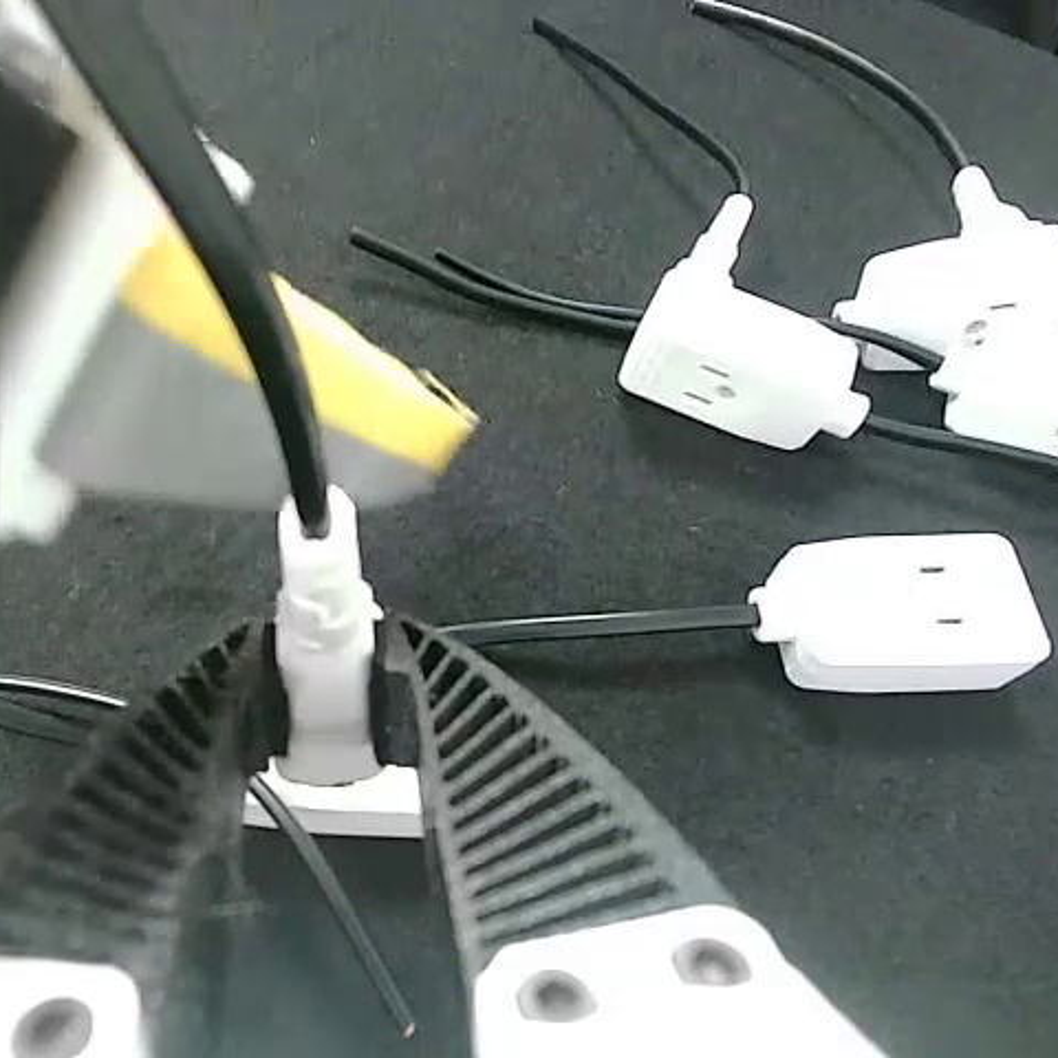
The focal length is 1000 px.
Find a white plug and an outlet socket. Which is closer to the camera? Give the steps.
White plug: pixel (327, 691), depth: about 12.2 cm
Outlet socket: pixel (911, 609), depth: about 20.4 cm
Comparison: 12.2 < 20.4
Answer: white plug
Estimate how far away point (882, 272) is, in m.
0.254
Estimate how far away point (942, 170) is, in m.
0.309
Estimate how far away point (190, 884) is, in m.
0.088
